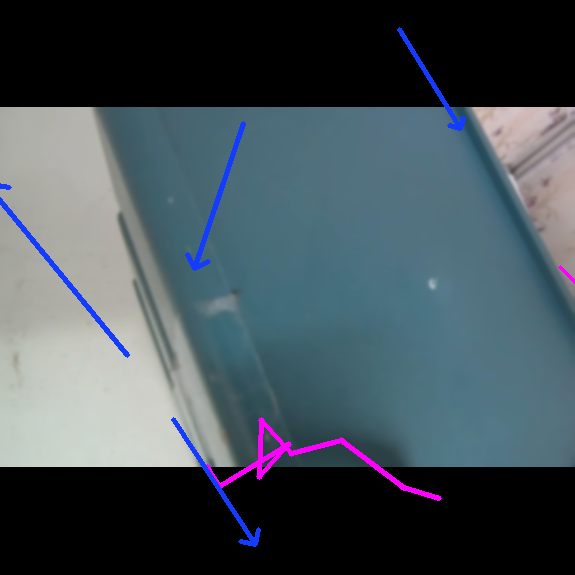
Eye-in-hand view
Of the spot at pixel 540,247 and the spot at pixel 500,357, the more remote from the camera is the spot at pixel 540,247.
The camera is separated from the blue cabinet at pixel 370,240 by 122 millimetres.
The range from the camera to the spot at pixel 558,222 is 595 millimetres.
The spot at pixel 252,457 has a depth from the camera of 75 millimetres.
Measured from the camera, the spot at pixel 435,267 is 129 millimetres away.
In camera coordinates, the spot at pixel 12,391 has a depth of 245 millimetres.
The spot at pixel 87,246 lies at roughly 302 millimetres from the camera.
